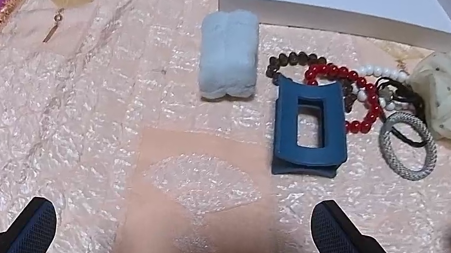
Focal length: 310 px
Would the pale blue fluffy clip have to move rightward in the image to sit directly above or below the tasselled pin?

no

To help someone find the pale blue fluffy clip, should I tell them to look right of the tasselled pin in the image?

yes

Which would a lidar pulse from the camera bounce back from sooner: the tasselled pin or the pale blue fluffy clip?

the pale blue fluffy clip

